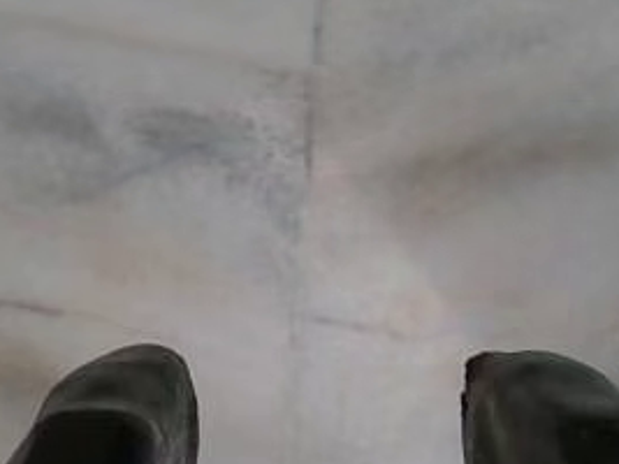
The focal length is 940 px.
I'd like the distance from the camera to pixel [246, 448].
=> Pixel [246, 448] appears at a camera distance of 65.4 centimetres.
Give me the range from the camera to pixel [564, 230].
=> In this image, the depth of pixel [564, 230] is roughly 69.9 centimetres.
What's the depth to pixel [318, 254]?
=> In this image, the depth of pixel [318, 254] is roughly 69.0 centimetres.
